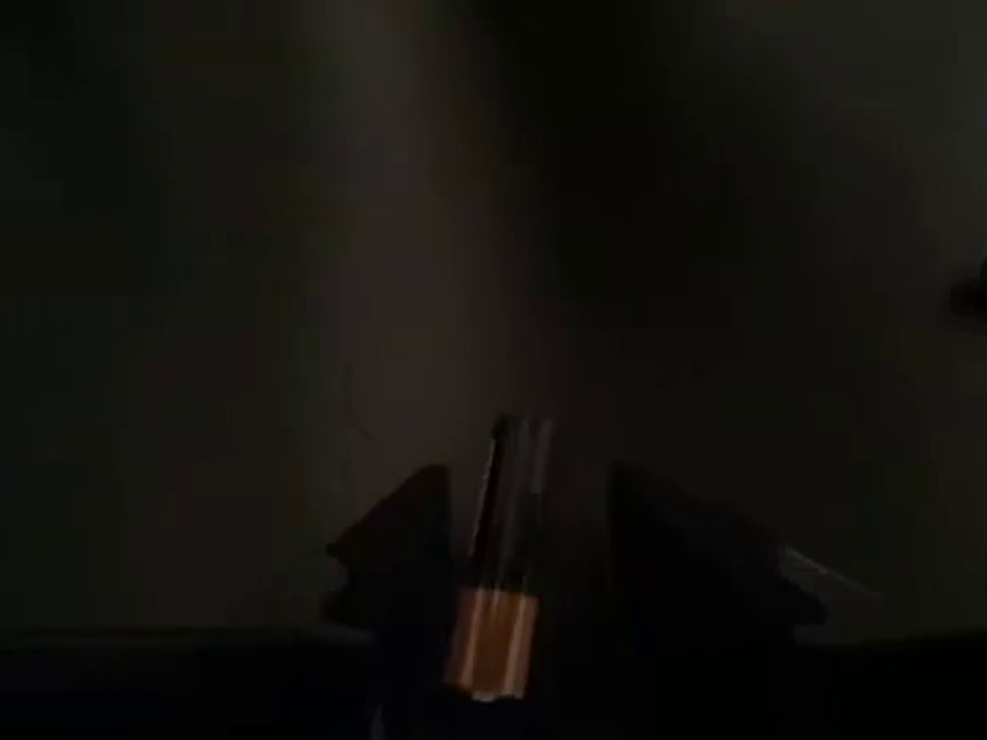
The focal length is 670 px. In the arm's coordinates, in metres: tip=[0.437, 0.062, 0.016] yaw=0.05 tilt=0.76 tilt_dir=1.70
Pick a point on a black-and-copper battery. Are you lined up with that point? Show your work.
Black-and-copper battery: pixel (500, 597)
Spot straight below the gripper: (526, 496)
Error right in the image ≈ -0.005 m
Error up in the image ≈ -0.017 m
Image right, in the arm's axes = (cos(yaw), sin(yaw)) = (cos(0.05), sin(0.05)) = (0.999, 0.050)
Image up, in the arm's axes = (-sin(yaw), cos(yaw)) = (-0.050, 0.999)
Move = error right * image right + error up * image up = -0.005 * (0.999, 0.050) + (-0.017) * (-0.050, 0.999) = (-0.004, -0.017) m
Goal = tip + move = (0.437, 0.062) + (-0.004, -0.017) = (0.433, 0.045) m
Length of the move = sqrt((-0.004)^2 + (-0.017)^2) = 0.017 m
Lined up (within 0.02 m)? 0.017 < 0.02, so yes
